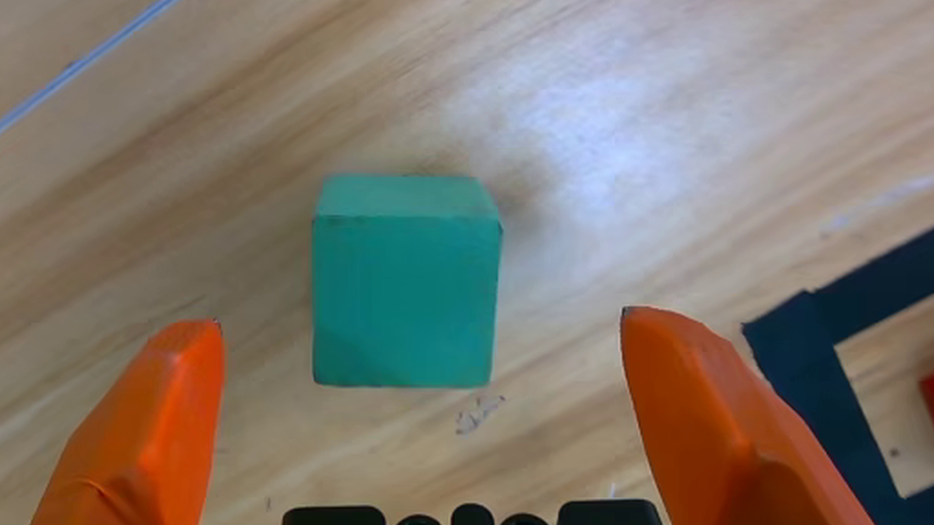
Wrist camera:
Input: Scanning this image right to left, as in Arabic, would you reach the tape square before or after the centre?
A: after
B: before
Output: B
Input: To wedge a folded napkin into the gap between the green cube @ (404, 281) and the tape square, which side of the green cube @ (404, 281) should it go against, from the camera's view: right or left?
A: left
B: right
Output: B
